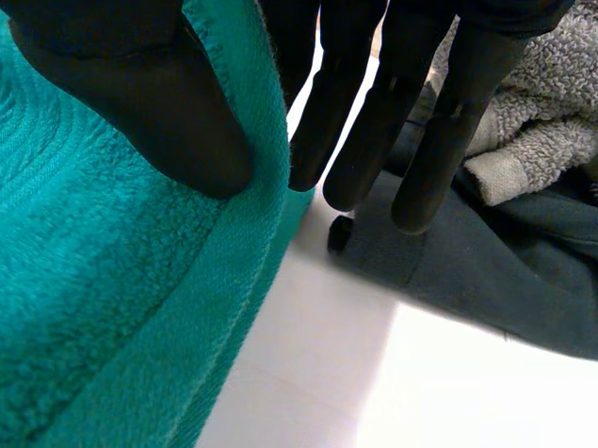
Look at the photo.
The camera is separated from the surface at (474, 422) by 135 mm.
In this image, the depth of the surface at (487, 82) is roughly 106 mm.
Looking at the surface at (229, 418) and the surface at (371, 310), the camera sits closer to the surface at (229, 418).
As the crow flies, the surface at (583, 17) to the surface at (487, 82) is 67 mm.
